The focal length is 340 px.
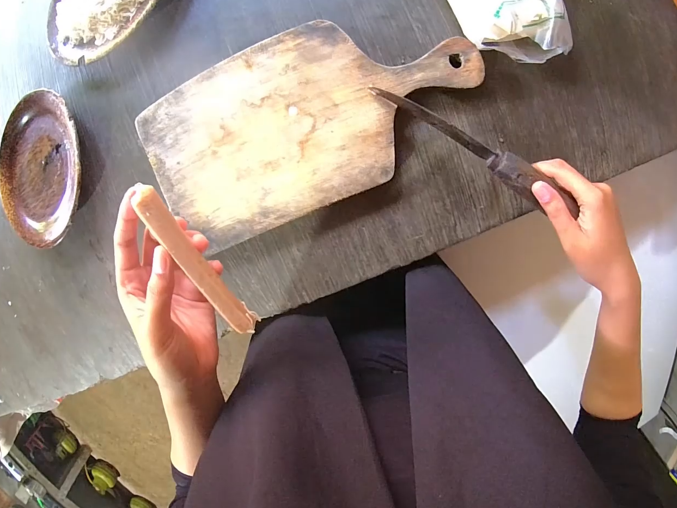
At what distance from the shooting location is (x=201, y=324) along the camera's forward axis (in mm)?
230

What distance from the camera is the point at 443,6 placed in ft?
0.782

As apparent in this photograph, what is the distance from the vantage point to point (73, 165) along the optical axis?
0.275 meters

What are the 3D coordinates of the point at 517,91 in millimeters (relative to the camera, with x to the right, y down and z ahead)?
(168, -157, 261)

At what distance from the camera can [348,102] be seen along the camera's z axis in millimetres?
265

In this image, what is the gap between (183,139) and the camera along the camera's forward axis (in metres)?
0.276

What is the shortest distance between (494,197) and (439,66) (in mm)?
135

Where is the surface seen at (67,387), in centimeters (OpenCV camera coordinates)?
(-50.7, 23.8, 43.5)

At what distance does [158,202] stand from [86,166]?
240 mm

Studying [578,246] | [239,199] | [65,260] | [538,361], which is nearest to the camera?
[578,246]

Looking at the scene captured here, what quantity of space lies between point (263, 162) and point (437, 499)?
0.917 ft

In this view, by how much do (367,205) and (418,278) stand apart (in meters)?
0.085

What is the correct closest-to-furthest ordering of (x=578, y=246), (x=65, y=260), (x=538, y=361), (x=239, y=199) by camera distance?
1. (x=578, y=246)
2. (x=239, y=199)
3. (x=65, y=260)
4. (x=538, y=361)

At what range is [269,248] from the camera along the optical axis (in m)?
0.327

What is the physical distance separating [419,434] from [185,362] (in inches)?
6.18

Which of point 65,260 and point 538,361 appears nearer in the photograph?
point 65,260

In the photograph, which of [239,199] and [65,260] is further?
[65,260]

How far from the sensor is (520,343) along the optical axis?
0.472 meters

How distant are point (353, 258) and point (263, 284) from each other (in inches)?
3.77

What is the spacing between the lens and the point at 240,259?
1.087ft

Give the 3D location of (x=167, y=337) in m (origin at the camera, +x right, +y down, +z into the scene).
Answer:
(-0.108, 0.051, 0.188)

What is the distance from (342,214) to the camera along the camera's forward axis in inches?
12.25

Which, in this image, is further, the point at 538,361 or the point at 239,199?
the point at 538,361
